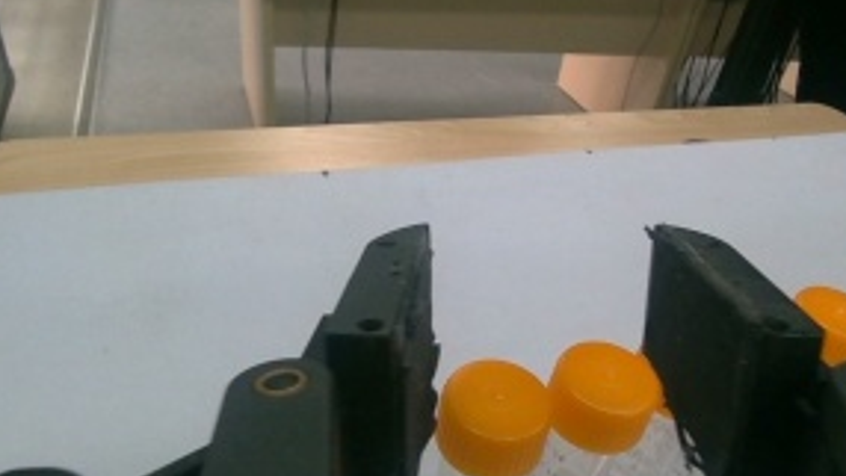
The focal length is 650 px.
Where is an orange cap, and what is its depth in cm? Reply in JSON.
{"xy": [495, 400], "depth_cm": 11.7}
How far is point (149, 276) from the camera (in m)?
0.303
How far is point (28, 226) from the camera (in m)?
0.318
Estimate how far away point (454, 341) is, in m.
0.300
